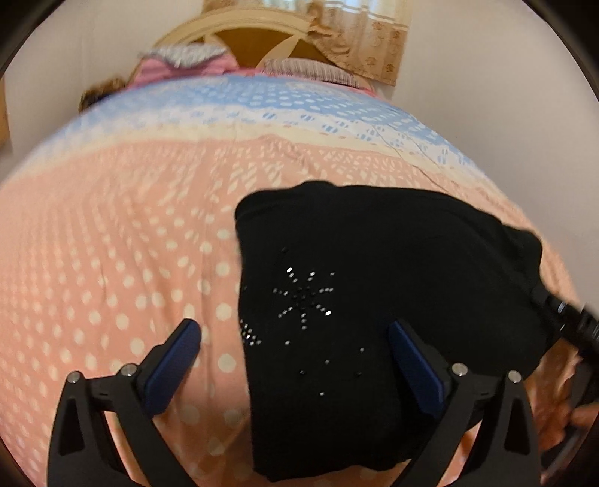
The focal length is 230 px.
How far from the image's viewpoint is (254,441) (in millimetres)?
78

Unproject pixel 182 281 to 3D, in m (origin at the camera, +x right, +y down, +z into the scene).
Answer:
(-0.071, 0.017, 0.136)

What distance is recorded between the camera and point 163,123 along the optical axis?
30.0cm

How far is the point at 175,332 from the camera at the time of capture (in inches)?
3.63

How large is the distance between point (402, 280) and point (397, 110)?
1025 millimetres

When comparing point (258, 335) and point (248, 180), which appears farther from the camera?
point (248, 180)

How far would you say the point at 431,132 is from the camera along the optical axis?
1.974 feet

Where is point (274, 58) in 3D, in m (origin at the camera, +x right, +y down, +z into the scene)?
(-0.123, -1.333, 1.127)

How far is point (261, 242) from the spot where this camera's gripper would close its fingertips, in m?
0.05

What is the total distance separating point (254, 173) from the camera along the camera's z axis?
0.21 meters

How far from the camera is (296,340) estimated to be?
0.344 ft

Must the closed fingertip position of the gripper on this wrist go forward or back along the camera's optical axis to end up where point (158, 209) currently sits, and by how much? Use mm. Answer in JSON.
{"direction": "forward", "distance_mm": 37}

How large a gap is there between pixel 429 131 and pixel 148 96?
3.191 ft

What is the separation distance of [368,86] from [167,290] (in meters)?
1.89

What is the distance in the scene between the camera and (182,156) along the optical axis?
0.23m

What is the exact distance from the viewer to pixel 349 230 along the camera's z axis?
13.8cm

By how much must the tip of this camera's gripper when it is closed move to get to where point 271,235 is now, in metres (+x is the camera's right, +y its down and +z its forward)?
(-0.013, -0.047, 0.011)

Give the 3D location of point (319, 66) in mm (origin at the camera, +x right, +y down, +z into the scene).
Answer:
(161, -1164, 1058)

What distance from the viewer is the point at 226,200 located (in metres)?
0.18

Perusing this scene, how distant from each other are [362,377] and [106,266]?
0.18 metres

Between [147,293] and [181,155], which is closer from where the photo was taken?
[147,293]

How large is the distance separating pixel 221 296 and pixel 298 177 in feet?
0.45

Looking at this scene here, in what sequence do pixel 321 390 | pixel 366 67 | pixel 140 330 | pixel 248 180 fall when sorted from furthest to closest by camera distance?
pixel 366 67 > pixel 248 180 > pixel 140 330 > pixel 321 390

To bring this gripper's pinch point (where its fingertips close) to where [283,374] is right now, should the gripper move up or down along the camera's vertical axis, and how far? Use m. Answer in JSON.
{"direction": "down", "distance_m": 0.020}

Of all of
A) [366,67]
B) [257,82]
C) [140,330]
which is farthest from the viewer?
[366,67]

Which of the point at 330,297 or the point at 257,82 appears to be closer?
the point at 330,297

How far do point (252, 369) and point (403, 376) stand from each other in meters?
0.07
